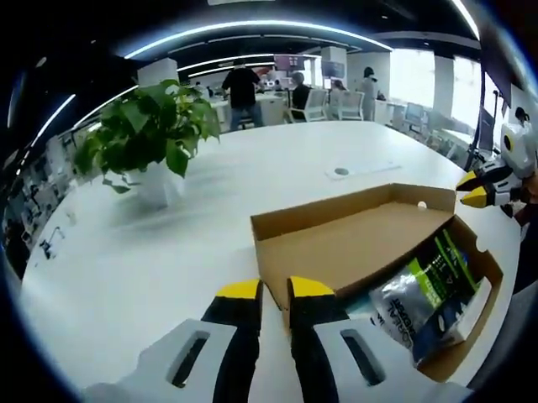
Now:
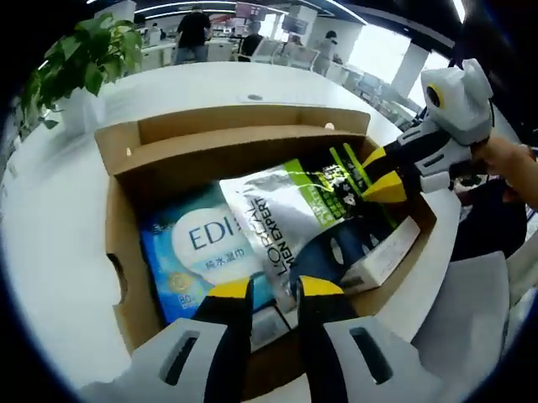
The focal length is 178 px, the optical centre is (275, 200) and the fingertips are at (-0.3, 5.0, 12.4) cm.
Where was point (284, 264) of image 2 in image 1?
[410, 340]
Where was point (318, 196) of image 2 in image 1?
[431, 285]
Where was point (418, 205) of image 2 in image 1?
[491, 266]
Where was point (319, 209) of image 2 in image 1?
[431, 296]
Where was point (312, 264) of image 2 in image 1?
[426, 336]
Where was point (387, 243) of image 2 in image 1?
[471, 305]
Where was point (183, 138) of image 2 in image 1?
[306, 232]
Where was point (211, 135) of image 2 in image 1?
[329, 229]
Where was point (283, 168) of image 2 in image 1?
[409, 270]
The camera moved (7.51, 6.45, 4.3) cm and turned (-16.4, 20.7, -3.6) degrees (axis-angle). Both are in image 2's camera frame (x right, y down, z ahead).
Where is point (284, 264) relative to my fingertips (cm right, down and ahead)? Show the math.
Same point in image 1: (410, 340)
Lens distortion: too large to triangulate
Estimated depth ≈ 13.0 cm
Right of the camera ≈ 0.7 cm
Down from the camera ≈ 5.0 cm
From the fingertips = (right, down, depth) − fingertips = (0.7, 5.0, 13.0) − (-0.3, 5.0, 12.4) = (1.0, 0.0, 0.6) cm
Between the fingers? maybe
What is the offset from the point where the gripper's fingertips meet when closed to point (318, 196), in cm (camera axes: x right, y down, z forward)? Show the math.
Same point in image 1: (431, 285)
Lens distortion: too large to triangulate
Estimated depth ≈ 16.4 cm
Right of the camera = (x − centre x) × depth ÷ focal length = (318 − 275) × 16.4 ÷ 178 = 4.0 cm
Down from the camera = (y − centre y) × depth ÷ focal length = (196 − 200) × 16.4 ÷ 178 = -0.4 cm
From the fingertips = (right, down, depth) − fingertips = (4.0, -0.4, 16.4) − (-0.3, 5.0, 12.4) = (4.3, -5.4, 4.0) cm
Between the fingers? no
